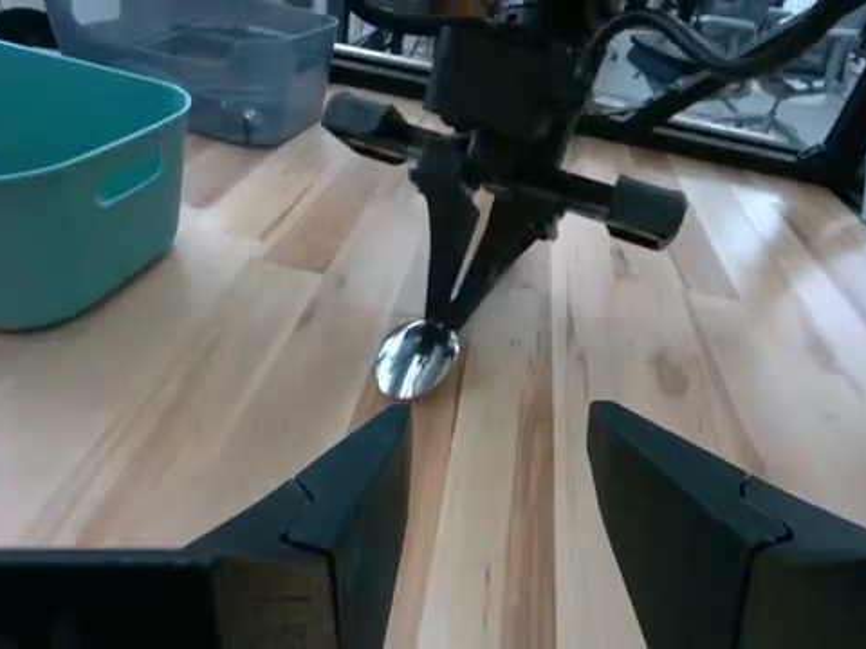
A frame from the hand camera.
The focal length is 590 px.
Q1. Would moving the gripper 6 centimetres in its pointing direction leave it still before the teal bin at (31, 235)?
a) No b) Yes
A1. b

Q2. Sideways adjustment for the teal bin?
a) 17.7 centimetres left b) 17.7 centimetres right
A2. a

